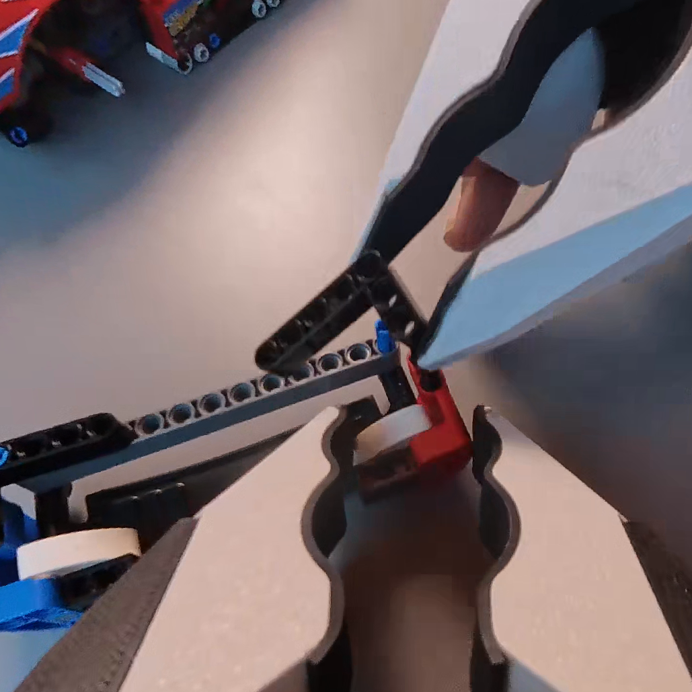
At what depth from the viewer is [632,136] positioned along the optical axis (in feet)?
0.322

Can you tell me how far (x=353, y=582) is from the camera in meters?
0.138

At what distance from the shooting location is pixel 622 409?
0.514 feet

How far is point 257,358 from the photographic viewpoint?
0.137m

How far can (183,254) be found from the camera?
0.659 ft

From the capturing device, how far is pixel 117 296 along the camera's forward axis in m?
0.194

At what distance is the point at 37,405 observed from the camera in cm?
17.5

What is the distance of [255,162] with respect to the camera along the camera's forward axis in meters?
0.220
